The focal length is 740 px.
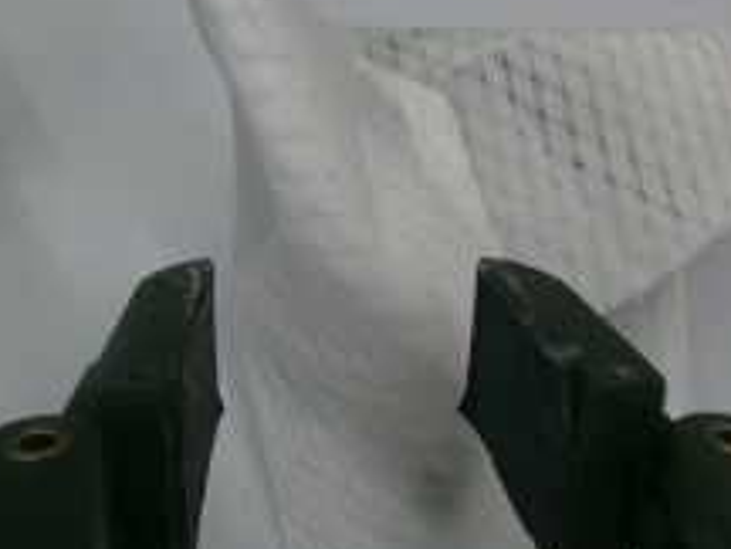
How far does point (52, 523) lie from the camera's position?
0.057 meters

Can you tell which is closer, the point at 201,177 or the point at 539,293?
the point at 539,293

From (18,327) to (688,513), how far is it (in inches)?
8.30

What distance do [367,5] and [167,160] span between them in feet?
0.320

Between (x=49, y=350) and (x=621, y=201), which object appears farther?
(x=49, y=350)

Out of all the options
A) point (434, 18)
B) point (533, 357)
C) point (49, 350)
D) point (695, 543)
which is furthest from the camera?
point (434, 18)

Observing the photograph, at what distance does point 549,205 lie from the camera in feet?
0.610

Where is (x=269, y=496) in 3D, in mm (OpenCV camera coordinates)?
(-25, 58, 190)

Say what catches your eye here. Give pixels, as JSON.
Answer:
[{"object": "peak", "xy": [265, 8]}]

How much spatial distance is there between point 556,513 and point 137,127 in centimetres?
22.6

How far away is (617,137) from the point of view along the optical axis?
7.32 inches

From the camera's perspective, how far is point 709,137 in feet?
0.615

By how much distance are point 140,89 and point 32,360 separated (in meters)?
0.113

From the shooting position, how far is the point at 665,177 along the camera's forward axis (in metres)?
0.186

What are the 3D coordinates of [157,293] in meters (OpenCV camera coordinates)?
(-0.027, 0.002, 0.093)

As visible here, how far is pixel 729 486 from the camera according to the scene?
0.066 meters

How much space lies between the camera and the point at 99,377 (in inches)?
2.86

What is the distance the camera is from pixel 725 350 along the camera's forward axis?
0.200 metres
